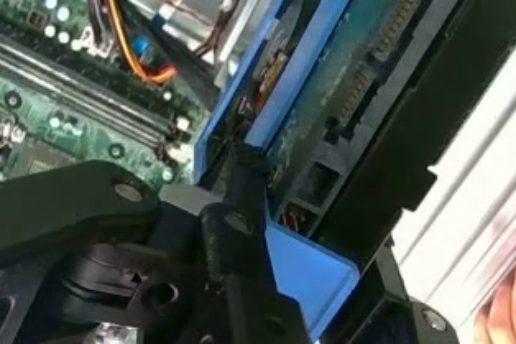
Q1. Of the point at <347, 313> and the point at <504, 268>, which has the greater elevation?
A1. point at <347, 313>

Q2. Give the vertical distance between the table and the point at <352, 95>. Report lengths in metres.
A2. 0.329

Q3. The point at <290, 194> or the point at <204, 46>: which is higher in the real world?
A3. point at <290, 194>

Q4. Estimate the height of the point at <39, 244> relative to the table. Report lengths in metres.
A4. 0.370

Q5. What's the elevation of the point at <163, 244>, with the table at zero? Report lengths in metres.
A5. 0.347

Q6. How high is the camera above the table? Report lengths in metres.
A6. 0.450

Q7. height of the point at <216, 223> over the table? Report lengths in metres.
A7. 0.349

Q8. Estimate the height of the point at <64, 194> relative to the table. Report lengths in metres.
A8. 0.357

